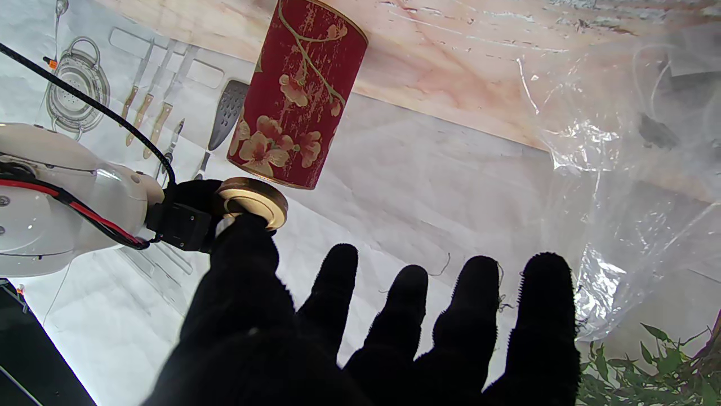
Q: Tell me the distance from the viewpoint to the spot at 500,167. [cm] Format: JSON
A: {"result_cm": 48.2}
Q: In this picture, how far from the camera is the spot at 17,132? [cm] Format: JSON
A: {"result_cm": 20.8}
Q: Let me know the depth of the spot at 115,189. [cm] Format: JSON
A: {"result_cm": 26.4}
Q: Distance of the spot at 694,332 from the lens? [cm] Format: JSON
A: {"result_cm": 37.4}
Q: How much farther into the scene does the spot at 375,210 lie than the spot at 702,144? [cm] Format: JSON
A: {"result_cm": 39.0}
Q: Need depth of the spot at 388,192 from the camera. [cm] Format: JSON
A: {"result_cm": 53.3}
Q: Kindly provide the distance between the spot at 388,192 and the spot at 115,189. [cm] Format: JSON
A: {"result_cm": 37.5}
